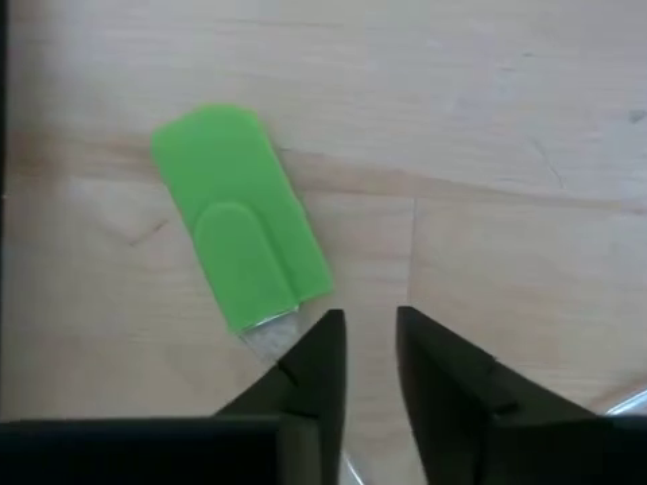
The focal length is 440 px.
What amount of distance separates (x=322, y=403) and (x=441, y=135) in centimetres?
9.3

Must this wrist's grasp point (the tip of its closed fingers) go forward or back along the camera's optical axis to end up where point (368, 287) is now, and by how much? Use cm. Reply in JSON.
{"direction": "forward", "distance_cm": 2.4}

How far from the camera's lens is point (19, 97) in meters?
0.137

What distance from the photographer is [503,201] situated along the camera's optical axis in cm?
12.9

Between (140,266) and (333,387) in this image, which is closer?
(333,387)

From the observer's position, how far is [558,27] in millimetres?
125

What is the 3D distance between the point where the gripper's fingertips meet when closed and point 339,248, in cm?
3.1

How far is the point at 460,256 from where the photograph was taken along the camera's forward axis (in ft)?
0.429

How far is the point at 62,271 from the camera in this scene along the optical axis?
140 millimetres

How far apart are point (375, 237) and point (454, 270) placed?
2.6 centimetres

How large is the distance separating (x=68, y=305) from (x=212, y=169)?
6.6 centimetres

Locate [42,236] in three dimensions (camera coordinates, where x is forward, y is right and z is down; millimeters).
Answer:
(140, -91, -2)

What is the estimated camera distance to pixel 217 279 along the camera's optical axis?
132mm

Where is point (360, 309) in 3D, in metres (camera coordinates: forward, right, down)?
(0.134, 0.011, 0.020)

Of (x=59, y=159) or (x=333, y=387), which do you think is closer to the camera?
(x=333, y=387)

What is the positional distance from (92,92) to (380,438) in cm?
14.1

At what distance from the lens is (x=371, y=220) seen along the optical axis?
132mm

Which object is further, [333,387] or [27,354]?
[27,354]

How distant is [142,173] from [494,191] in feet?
0.354

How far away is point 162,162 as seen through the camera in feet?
0.433

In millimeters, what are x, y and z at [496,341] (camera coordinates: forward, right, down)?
(131, 52, 30)

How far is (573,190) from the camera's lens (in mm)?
127

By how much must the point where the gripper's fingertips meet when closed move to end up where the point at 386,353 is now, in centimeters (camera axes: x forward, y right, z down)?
(2.5, 0.9, 1.4)

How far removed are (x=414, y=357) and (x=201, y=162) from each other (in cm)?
8.5

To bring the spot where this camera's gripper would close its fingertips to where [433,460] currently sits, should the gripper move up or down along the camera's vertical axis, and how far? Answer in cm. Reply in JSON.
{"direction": "down", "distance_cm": 1.9}
